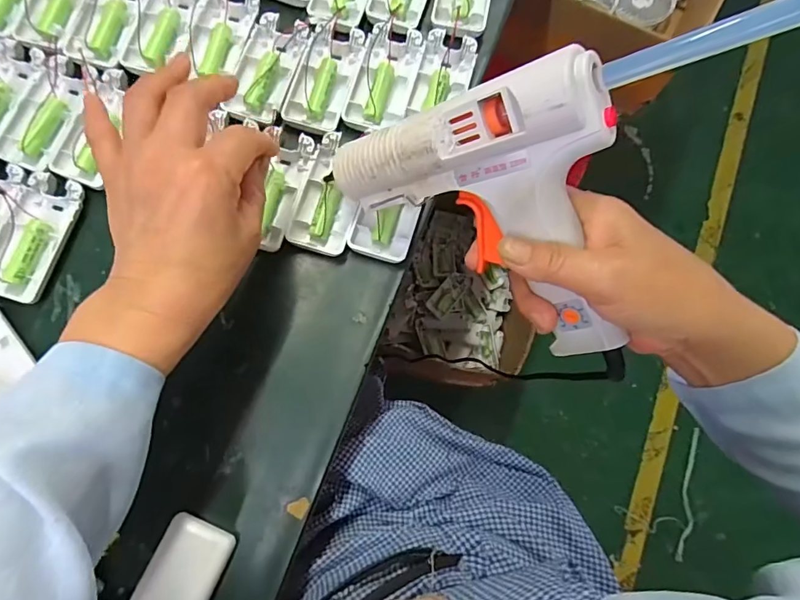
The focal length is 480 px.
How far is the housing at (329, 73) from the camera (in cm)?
39.0
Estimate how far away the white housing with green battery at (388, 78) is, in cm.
39.2
